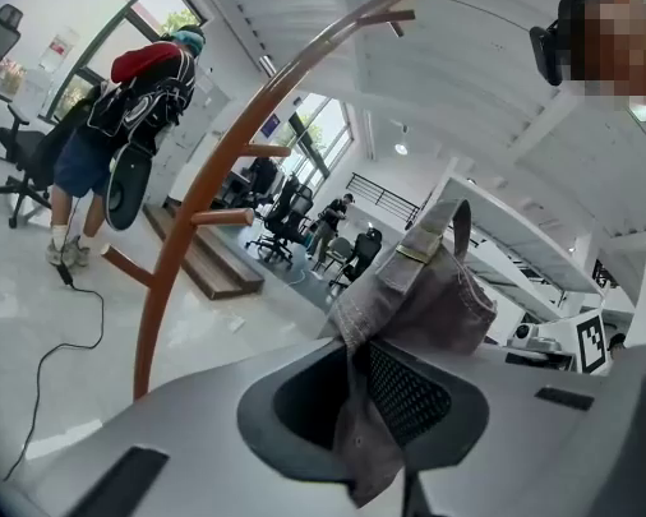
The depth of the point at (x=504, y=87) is 0.83 m.
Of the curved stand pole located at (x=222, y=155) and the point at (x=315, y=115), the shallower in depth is the curved stand pole located at (x=222, y=155).
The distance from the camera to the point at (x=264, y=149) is 0.24 m.
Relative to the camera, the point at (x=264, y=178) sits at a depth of 3.92 m.
